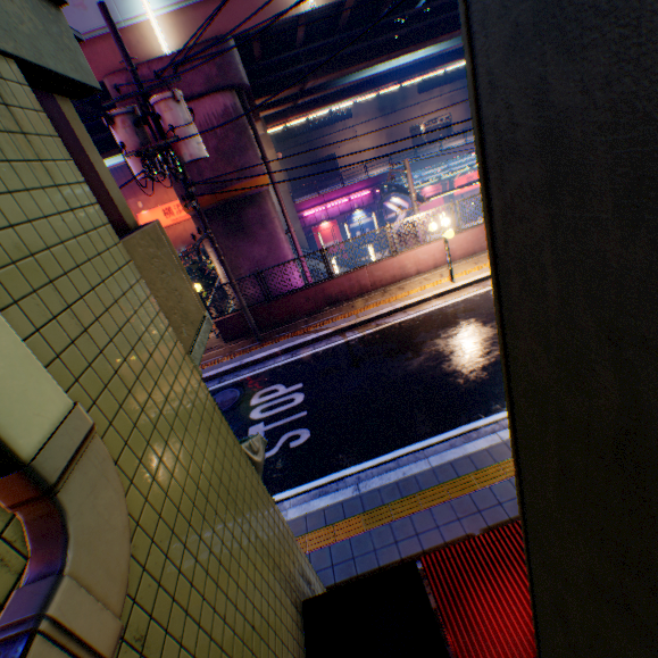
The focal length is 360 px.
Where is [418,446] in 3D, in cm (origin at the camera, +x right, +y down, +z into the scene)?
(183, 236, 733)

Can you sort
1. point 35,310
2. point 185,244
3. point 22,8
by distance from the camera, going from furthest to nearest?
1. point 185,244
2. point 22,8
3. point 35,310

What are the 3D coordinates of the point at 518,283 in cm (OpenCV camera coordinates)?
(55, -13, 105)

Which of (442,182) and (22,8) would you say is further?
(442,182)

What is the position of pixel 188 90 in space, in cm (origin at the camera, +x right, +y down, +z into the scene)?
(-454, -773, 1179)

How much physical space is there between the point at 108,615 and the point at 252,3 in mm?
15674

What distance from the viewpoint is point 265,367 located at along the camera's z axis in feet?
39.5

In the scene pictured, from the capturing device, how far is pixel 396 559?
5418mm

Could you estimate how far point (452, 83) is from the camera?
164ft

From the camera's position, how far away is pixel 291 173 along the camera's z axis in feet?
177

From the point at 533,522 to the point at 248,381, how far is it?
34.9ft

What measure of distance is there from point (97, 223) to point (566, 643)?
11.5 ft

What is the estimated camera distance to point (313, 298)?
45.4ft

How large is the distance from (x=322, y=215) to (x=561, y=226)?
3547 centimetres

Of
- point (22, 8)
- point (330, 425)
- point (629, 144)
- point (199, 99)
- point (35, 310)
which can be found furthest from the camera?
point (199, 99)

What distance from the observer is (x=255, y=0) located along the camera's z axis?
11.7 meters

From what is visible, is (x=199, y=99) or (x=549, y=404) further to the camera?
(x=199, y=99)

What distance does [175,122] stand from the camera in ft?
30.7

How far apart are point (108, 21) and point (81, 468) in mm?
12161

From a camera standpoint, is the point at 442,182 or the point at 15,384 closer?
the point at 15,384

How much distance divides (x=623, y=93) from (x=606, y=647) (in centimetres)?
182

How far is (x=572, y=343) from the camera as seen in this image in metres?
0.90

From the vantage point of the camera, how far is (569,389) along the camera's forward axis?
984 millimetres
